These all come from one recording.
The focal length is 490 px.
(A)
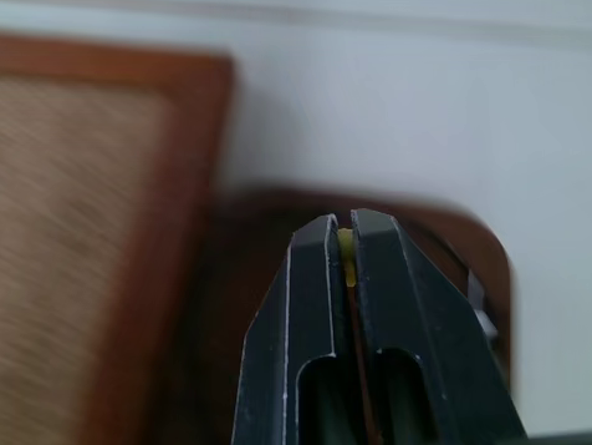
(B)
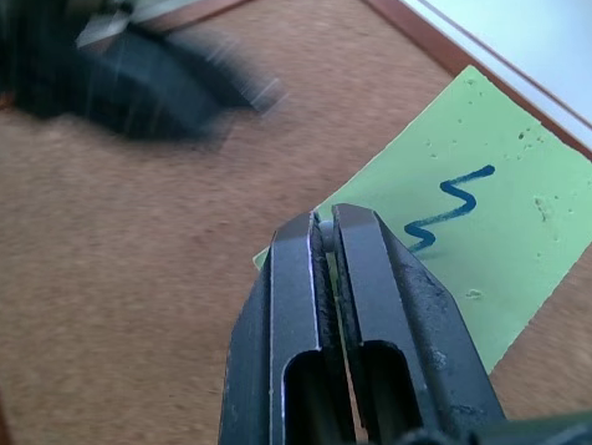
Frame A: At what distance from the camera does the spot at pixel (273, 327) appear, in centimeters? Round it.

7 cm or so.

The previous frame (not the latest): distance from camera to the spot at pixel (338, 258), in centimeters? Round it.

Roughly 8 cm.

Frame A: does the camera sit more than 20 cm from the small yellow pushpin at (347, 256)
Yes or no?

no

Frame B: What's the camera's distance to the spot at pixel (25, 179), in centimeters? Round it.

Somewhere near 24 cm.

